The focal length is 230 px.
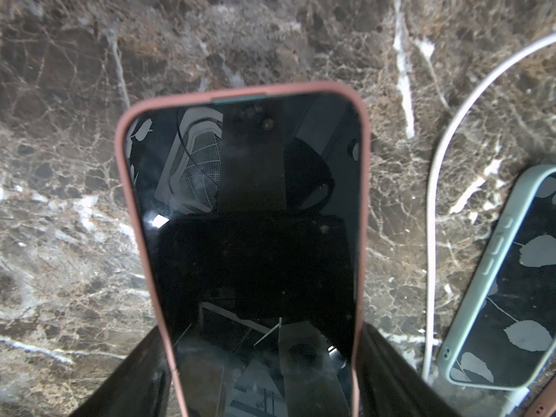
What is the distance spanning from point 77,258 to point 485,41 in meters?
0.247

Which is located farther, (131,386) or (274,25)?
(274,25)

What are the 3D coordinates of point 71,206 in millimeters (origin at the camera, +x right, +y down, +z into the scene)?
(-111, -1, 118)

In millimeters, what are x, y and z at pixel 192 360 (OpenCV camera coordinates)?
(-32, 53, 86)

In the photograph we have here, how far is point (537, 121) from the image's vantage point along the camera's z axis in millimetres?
144

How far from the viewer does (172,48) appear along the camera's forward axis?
0.349 feet

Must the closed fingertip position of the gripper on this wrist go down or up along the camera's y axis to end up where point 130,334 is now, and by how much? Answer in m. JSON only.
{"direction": "down", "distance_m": 0.025}

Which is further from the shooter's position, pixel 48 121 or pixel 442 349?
pixel 442 349

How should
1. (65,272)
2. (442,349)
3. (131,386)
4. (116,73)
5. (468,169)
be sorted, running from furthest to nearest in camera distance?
(442,349) > (468,169) > (65,272) > (116,73) > (131,386)

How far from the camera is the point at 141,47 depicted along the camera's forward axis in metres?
0.104

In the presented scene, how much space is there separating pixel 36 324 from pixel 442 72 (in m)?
0.267

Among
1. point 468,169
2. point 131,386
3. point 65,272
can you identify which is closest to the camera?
point 131,386

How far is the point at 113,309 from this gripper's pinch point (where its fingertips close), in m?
0.102

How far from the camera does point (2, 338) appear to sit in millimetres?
130

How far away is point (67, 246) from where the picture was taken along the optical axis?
12.3cm

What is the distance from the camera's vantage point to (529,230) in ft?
0.498

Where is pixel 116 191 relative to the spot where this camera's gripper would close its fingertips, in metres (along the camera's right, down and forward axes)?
(-0.080, -0.056, 0.023)

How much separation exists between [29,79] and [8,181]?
0.050 metres

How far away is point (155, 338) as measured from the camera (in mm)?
81

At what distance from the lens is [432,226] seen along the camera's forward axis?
15.3 centimetres

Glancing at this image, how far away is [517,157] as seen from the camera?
0.149 meters

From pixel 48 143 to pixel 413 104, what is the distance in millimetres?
191

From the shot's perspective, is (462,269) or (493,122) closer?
(493,122)

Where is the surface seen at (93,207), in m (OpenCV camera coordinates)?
(-0.100, 0.000, 0.119)

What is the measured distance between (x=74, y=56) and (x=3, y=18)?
31 millimetres

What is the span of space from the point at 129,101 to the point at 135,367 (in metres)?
0.107

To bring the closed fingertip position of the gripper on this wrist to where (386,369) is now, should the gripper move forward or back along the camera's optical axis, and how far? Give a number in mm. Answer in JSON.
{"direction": "back", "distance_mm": 21}
